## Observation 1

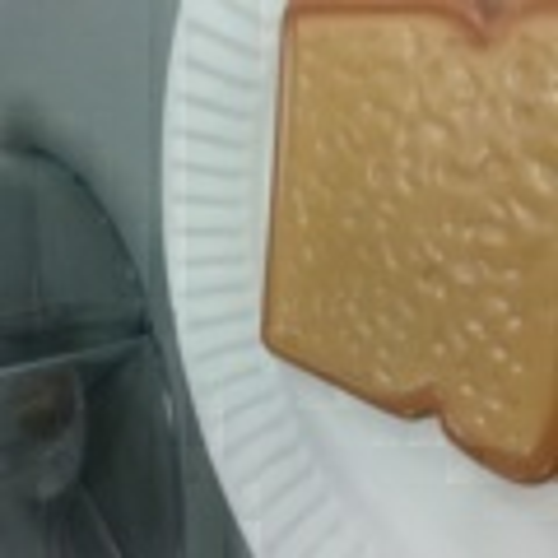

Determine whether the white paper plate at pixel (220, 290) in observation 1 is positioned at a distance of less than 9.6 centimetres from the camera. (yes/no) No.
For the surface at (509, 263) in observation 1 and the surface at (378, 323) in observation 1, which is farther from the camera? The surface at (378, 323) in observation 1.
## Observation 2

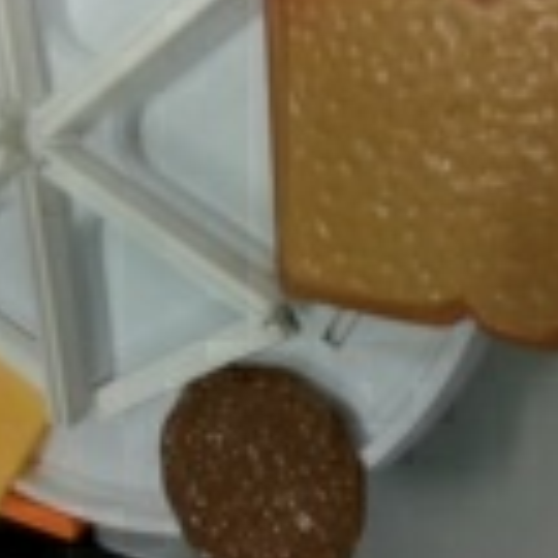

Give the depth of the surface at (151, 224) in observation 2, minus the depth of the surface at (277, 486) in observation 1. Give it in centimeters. 2.8 centimetres.
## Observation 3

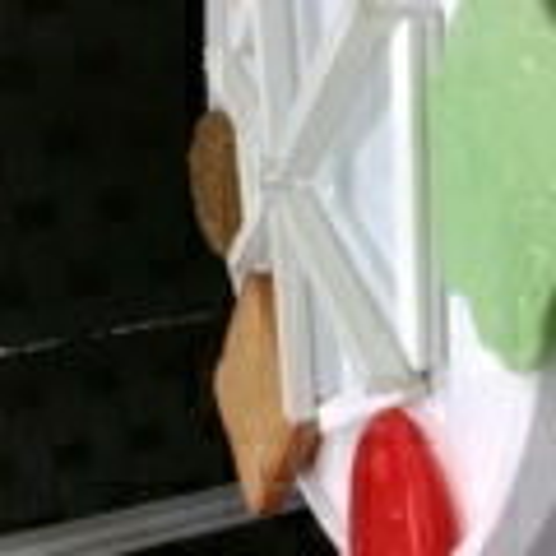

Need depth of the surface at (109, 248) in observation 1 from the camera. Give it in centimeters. Around 26.4 centimetres.
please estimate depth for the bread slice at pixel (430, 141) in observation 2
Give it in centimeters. Around 17.1 centimetres.
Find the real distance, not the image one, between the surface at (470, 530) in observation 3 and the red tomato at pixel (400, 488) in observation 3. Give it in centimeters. Around 2.2 centimetres.
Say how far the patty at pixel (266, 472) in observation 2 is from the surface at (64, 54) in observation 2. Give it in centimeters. Around 13.3 centimetres.
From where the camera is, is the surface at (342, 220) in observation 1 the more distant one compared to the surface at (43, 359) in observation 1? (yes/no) No.
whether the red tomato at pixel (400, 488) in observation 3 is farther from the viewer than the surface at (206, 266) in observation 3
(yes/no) No.
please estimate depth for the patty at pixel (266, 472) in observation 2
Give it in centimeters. Around 23.4 centimetres.
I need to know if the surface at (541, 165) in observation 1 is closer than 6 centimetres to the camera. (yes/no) No.
